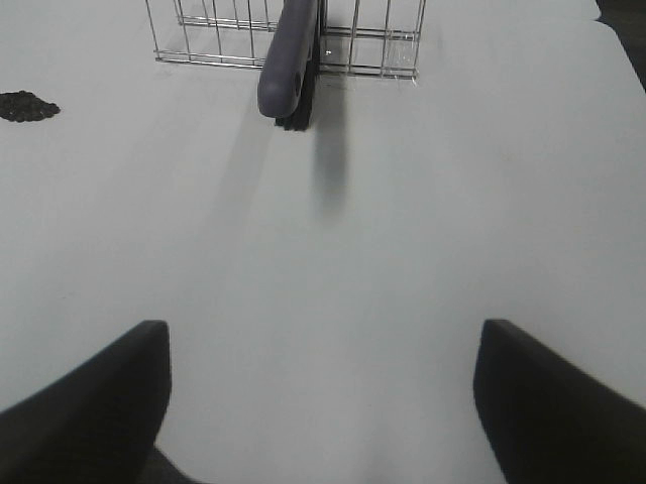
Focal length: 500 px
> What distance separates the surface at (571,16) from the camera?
Maybe 665 millimetres.
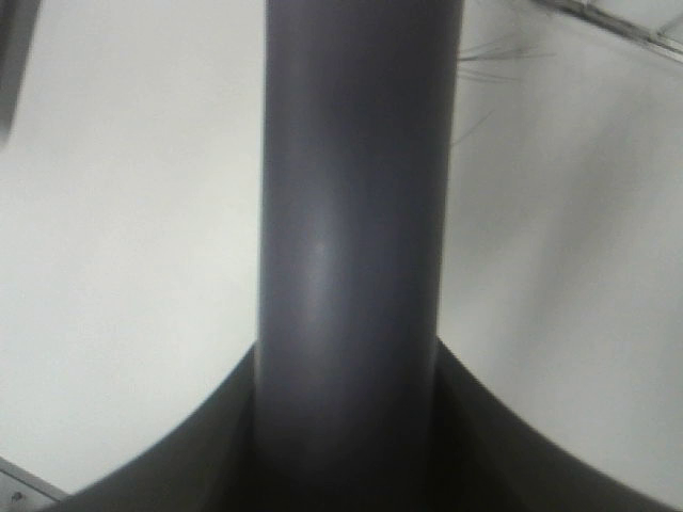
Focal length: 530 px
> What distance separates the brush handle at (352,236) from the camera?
Maybe 80 millimetres.
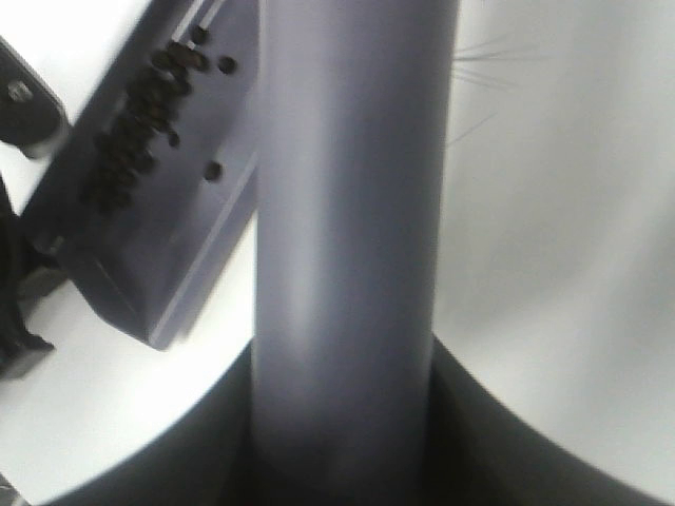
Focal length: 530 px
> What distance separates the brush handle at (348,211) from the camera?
Maybe 80 millimetres.
